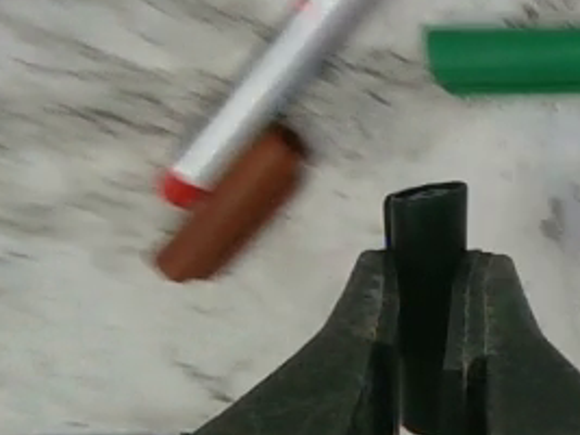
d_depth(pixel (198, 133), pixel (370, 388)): 11 cm
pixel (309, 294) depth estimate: 22 cm
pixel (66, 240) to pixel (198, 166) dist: 5 cm
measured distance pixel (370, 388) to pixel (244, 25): 13 cm
